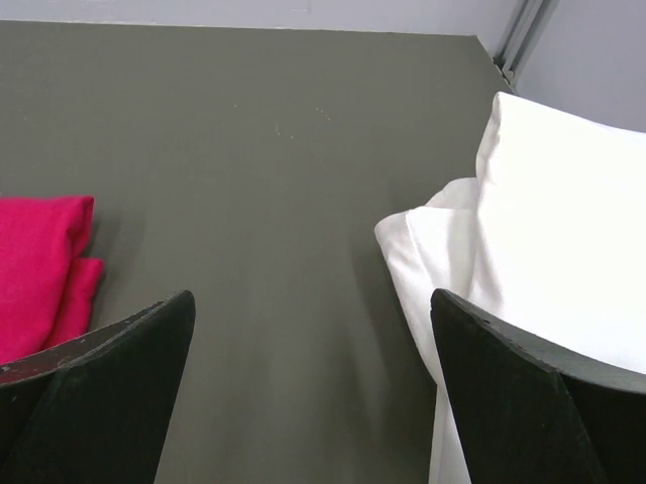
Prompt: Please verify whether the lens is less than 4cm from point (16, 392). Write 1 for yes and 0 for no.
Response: 0

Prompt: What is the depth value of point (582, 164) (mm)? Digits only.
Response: 191

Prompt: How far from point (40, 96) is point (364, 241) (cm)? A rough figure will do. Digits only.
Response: 32

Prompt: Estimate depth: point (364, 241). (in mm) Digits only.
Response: 286

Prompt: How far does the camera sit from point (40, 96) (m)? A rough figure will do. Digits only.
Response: 0.35

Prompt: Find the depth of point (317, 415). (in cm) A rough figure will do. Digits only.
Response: 21

